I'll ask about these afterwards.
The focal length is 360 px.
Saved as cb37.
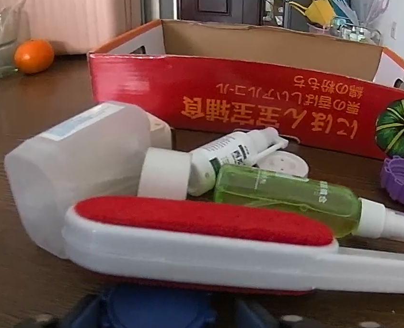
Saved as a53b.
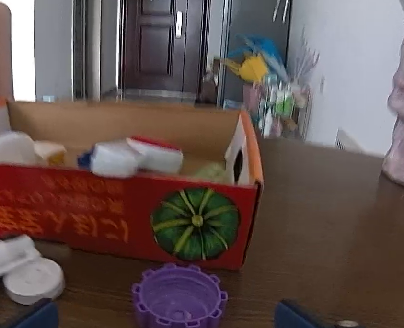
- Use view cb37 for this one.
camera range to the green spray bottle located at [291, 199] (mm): 190
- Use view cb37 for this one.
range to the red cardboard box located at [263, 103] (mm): 295
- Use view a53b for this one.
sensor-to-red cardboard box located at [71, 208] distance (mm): 237
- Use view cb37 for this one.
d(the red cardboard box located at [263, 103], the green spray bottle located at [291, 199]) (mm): 127
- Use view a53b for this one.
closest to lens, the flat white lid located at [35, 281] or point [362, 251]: flat white lid located at [35, 281]
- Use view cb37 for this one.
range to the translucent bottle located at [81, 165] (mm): 170
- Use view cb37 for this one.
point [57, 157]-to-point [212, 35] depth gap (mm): 331
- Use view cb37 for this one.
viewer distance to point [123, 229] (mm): 138
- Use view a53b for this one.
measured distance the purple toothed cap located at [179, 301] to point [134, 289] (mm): 27
